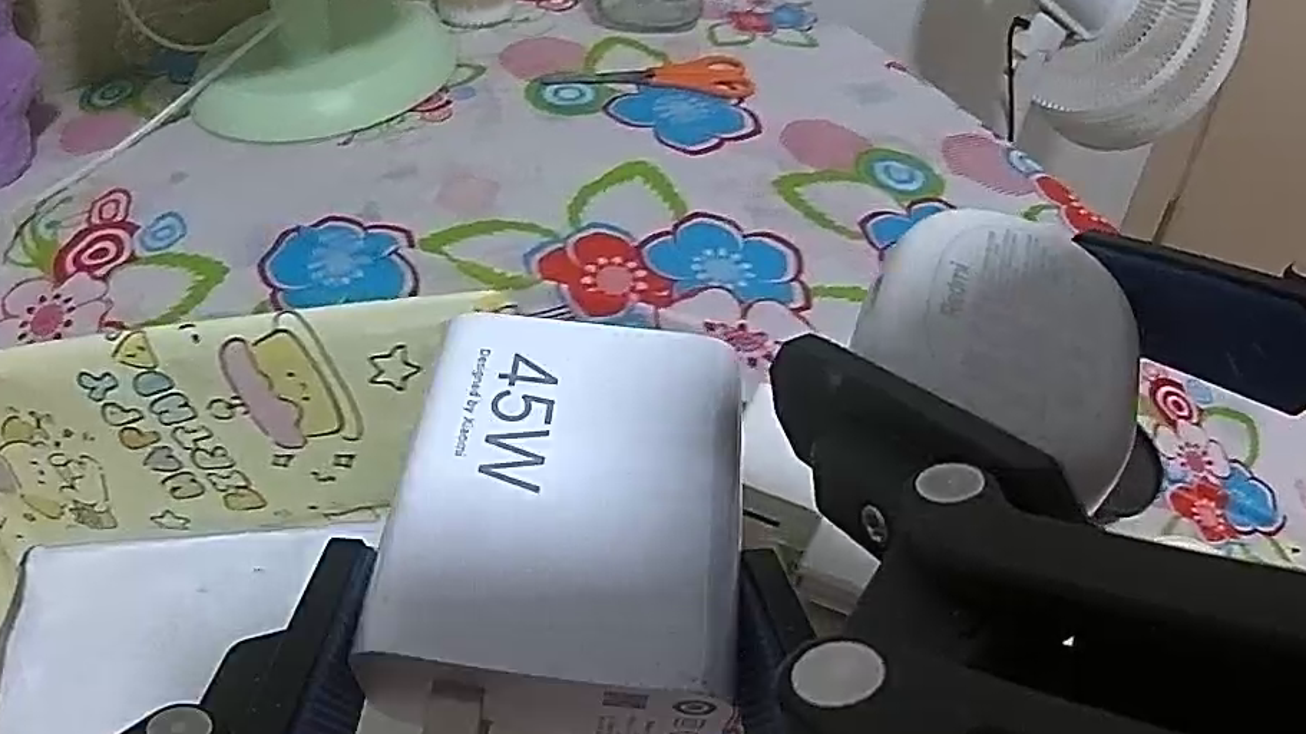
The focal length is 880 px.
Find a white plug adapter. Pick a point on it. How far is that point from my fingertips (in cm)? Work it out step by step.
Where the fingertips would meet: at (541, 564), depth ~ 13.1 cm
White plug adapter: at (562, 538), depth ~ 10.5 cm
Ahead = object depth - fingertip depth = 10.5 - 13.1 = -2.6 cm
Right of the fingertips ~ 0.3 cm
Down from the fingertips ~ -1.0 cm
Distance = sqrt(ahead**2 + right**2 + down**2) = sqrt((-2.6)**2 + 0.3**2 + (-1.0)**2) = 2.8 cm
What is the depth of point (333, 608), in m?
0.099
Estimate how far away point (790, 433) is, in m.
0.120
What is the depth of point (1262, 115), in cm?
92.9
